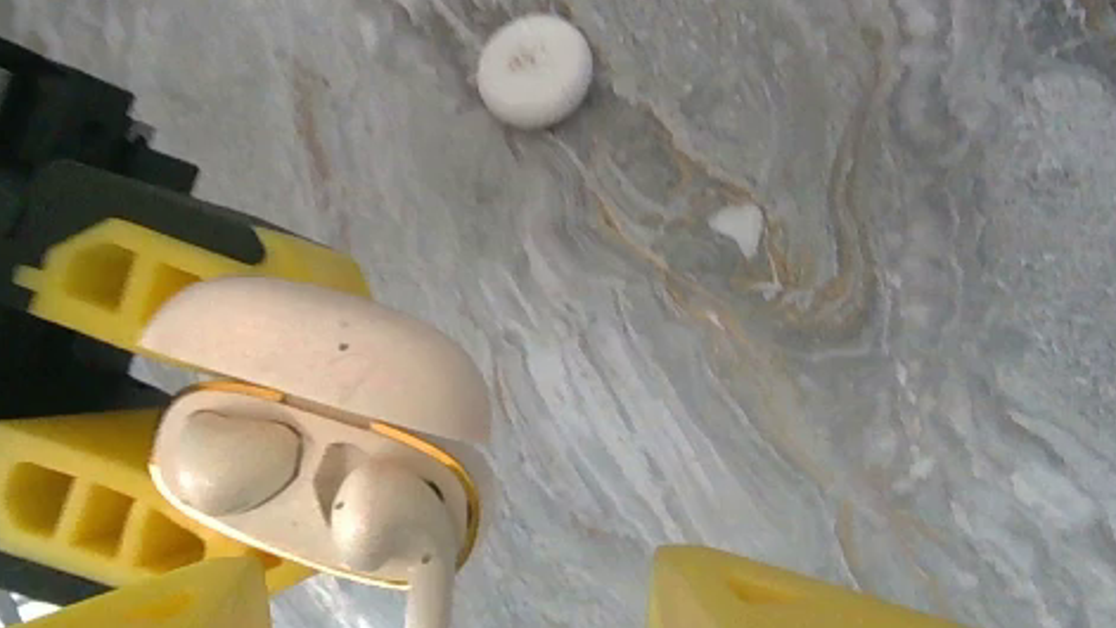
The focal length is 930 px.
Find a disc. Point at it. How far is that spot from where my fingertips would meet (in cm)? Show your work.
Where the fingertips would meet: pixel (459, 595), depth ≈ 9.3 cm
Disc: pixel (534, 69), depth ≈ 38.4 cm
Ahead = object depth − fingertip depth = 38.4 − 9.3 = 29.1 cm
Right of the fingertips ≈ 3.4 cm
Down from the fingertips ≈ -10.8 cm
Distance = √(ahead² + right² + down²) = √(29.1² + 3.4² + (-10.8)²) = 31.2 cm
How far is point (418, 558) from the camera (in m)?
0.128
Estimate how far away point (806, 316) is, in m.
0.334
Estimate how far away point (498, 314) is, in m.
0.377
